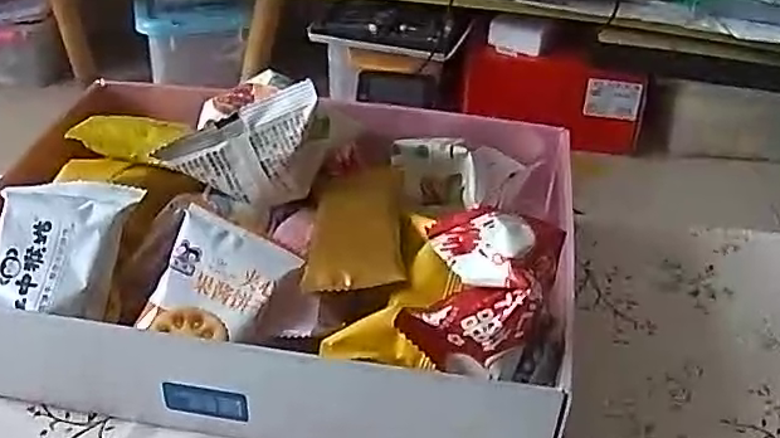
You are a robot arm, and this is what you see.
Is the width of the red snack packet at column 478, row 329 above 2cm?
Yes.
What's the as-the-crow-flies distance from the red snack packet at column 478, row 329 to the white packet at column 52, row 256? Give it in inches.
My estimate is 6.6in.
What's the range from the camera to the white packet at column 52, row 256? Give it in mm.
The white packet at column 52, row 256 sits about 346mm away.
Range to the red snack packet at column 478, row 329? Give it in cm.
Roughly 30.6cm from the viewpoint.
